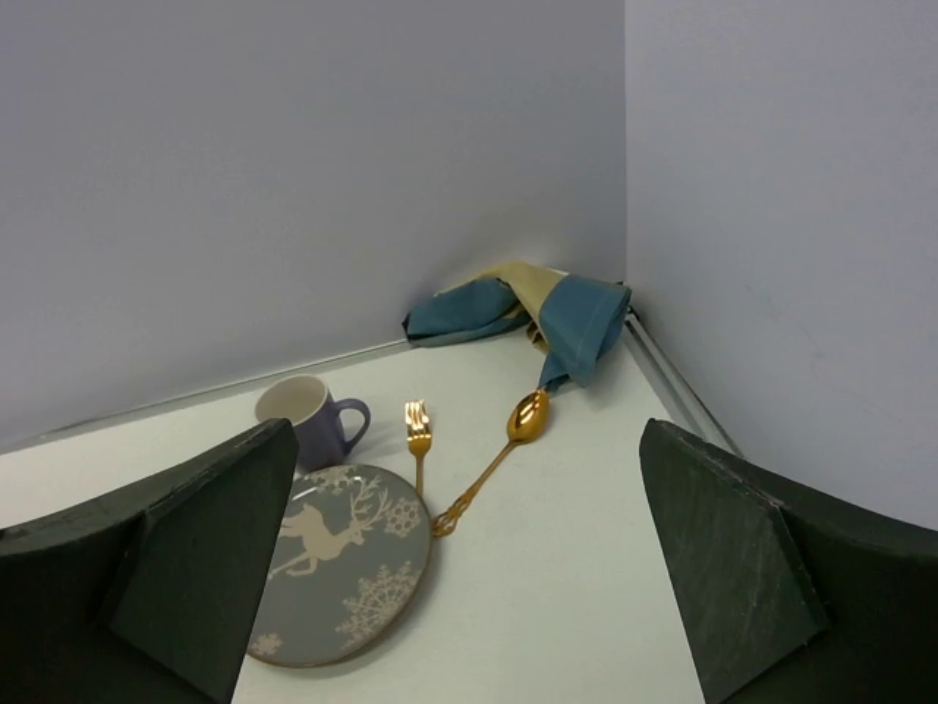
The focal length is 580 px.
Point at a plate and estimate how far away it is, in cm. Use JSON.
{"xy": [349, 561], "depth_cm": 56.2}
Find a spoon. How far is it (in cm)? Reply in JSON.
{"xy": [529, 417], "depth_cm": 63.5}
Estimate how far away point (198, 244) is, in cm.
68.9
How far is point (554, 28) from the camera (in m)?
0.605
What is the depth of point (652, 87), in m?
0.596
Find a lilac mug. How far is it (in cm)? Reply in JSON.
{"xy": [301, 399], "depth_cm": 61.7}
